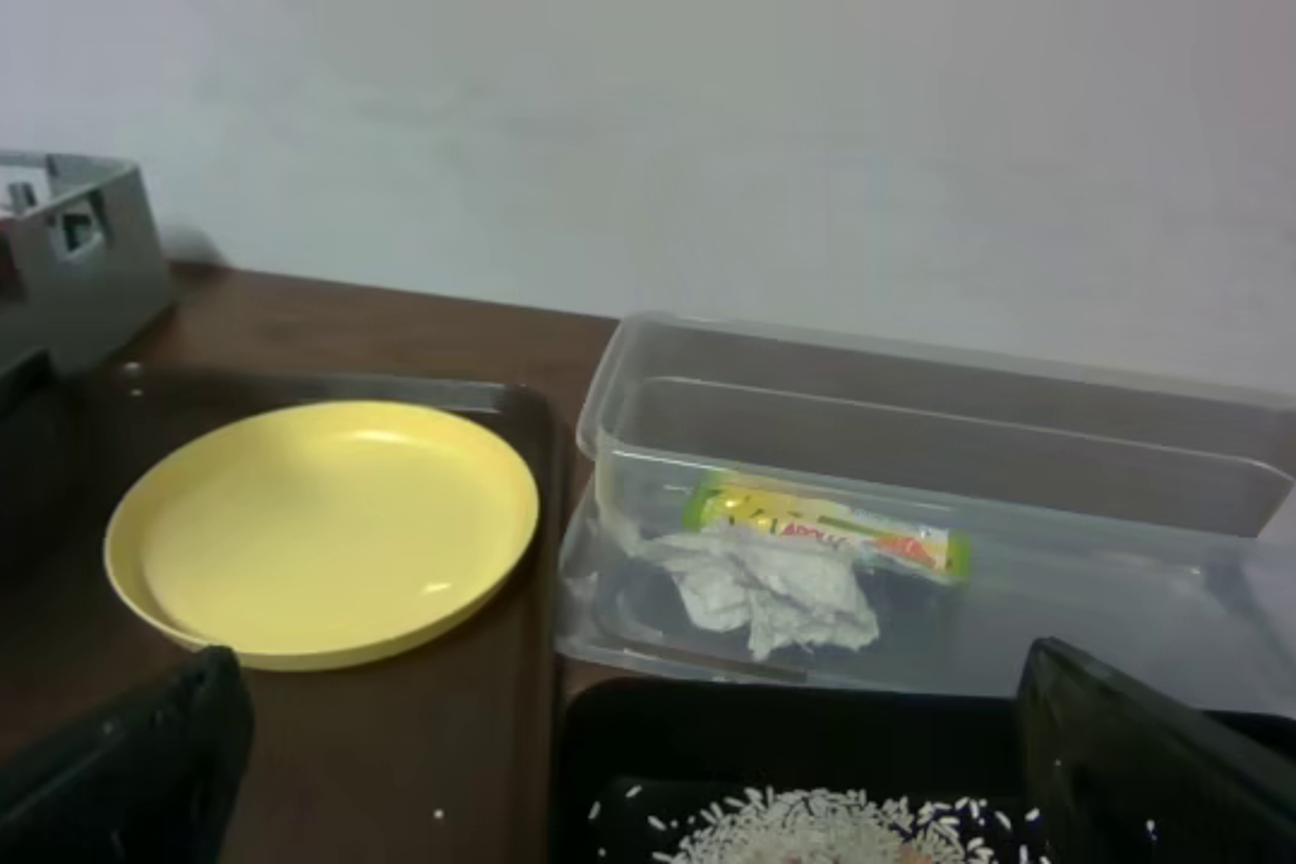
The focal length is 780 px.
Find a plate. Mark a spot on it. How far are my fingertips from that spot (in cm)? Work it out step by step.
Where the fingertips would meet: at (615, 715), depth ≈ 9.5 cm
Plate: at (325, 529), depth ≈ 36.9 cm
Forward = object depth - fingertip depth = 36.9 - 9.5 = 27.4 cm
Right of the fingertips ≈ -13.8 cm
Down from the fingertips ≈ 1.3 cm
Distance = sqrt(forward^2 + right^2 + down^2) = sqrt(27.4^2 + (-13.8)^2 + 1.3^2) = 30.7 cm
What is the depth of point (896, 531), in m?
0.352
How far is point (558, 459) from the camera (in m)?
0.433
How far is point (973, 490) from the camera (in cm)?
37.7
